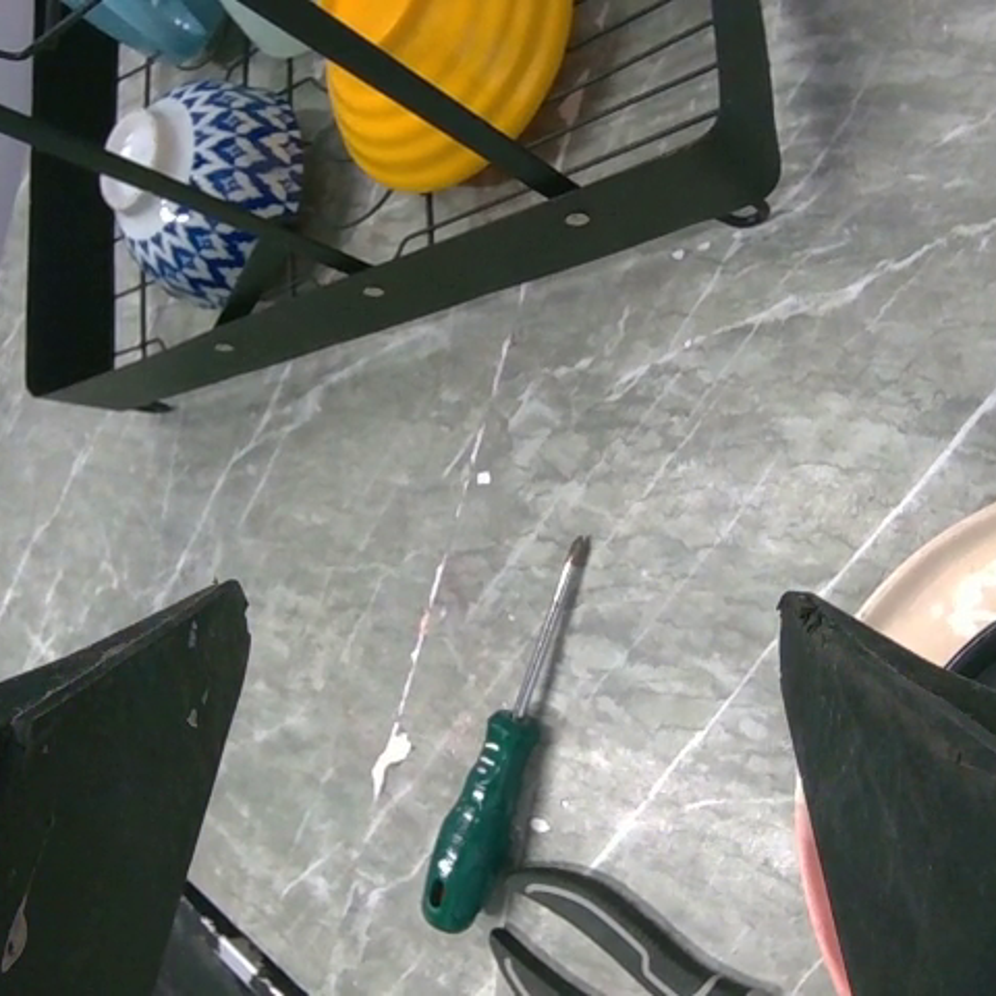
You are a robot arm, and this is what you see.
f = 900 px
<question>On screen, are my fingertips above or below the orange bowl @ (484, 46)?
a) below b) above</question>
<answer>a</answer>
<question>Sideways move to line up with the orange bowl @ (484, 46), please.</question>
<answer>17 mm to the left</answer>
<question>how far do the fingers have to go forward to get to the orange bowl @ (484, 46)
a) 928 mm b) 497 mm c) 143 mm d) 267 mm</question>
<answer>d</answer>
